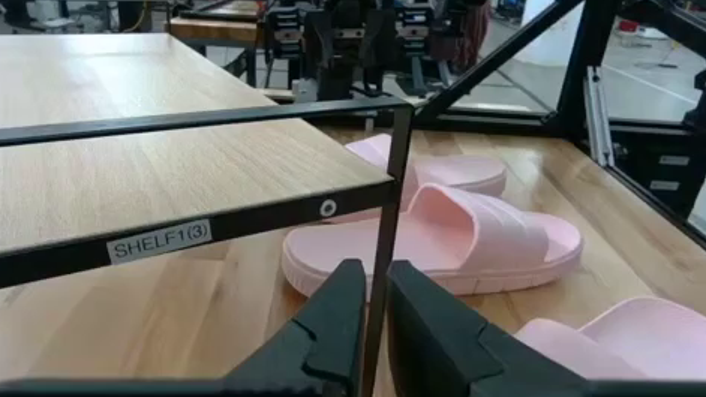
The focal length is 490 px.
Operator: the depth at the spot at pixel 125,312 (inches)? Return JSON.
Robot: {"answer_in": 13.2}
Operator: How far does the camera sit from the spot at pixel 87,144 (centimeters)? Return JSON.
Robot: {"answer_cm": 21.7}
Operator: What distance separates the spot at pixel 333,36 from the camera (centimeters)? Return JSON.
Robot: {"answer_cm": 55.5}
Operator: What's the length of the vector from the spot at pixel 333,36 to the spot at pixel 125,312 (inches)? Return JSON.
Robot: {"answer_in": 14.6}
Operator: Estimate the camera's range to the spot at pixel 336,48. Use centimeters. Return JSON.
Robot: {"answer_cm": 56.8}
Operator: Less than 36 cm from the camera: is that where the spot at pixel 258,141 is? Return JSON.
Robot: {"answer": true}
